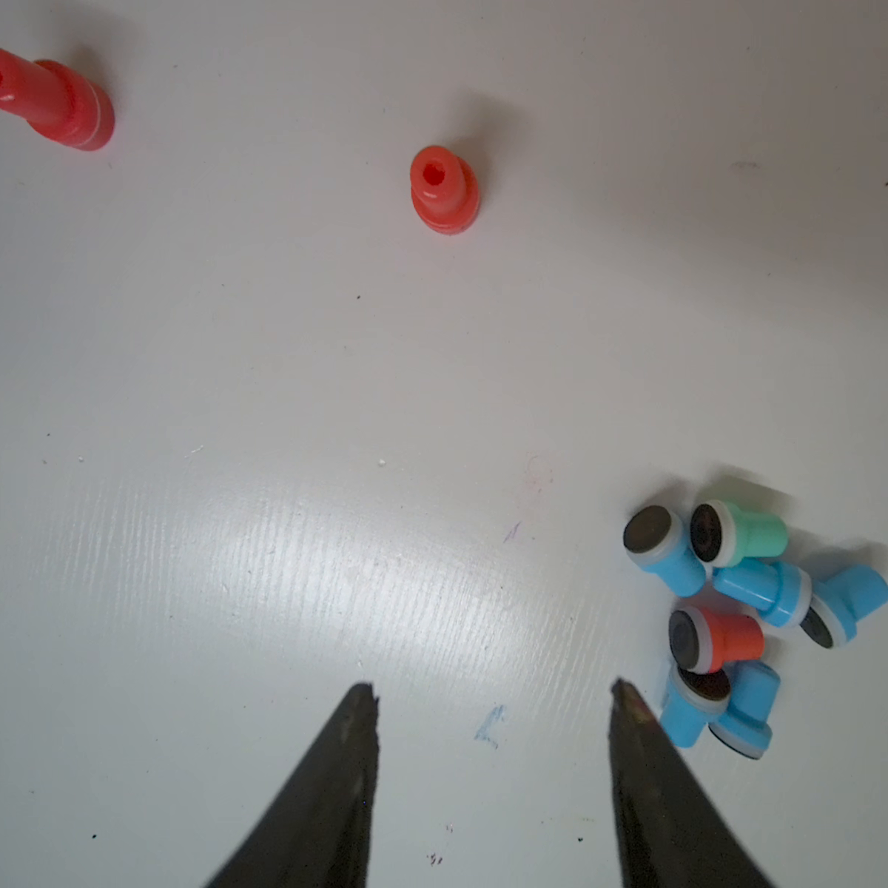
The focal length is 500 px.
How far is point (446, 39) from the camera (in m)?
0.19
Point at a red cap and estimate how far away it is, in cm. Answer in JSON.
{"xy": [41, 90], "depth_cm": 17.7}
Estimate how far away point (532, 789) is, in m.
0.26
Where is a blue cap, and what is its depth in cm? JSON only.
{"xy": [741, 729], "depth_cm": 22.1}
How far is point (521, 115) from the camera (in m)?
0.20
